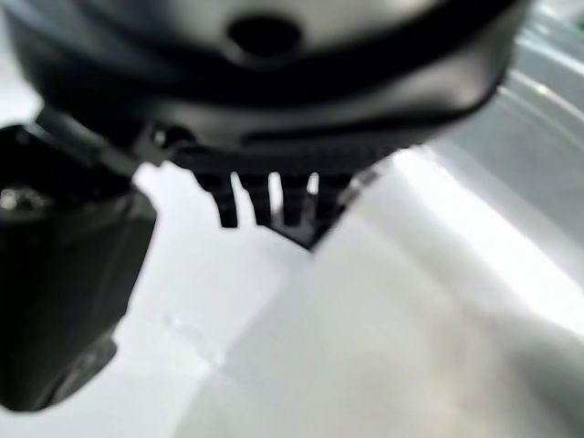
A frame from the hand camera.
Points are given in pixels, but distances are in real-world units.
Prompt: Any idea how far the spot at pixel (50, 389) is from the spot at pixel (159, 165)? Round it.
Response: Approx. 7 centimeters.

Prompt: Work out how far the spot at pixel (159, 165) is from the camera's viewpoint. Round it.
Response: Approx. 7 centimeters.

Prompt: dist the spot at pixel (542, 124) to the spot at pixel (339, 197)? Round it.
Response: Approx. 25 centimeters.

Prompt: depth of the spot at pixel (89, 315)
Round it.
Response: Approx. 7 centimeters.

